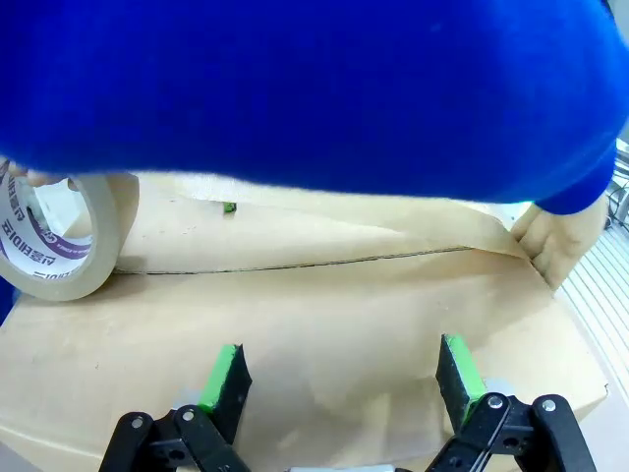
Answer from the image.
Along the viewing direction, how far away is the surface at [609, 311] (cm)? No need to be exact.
44

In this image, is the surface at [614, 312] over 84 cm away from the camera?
No

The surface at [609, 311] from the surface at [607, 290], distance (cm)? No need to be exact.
5

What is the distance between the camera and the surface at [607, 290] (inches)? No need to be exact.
19

